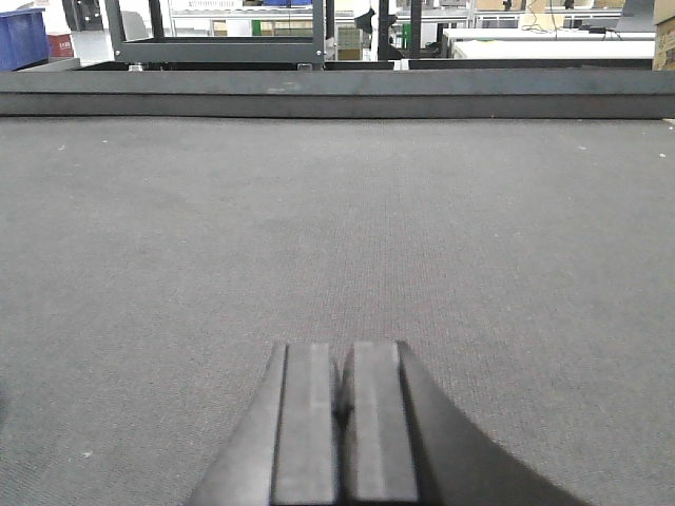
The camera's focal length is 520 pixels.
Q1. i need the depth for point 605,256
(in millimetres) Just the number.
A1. 464

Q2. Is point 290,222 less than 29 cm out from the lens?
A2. no

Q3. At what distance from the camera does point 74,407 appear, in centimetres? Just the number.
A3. 30.5

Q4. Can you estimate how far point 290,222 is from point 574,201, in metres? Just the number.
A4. 0.310

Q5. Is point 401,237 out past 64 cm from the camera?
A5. no

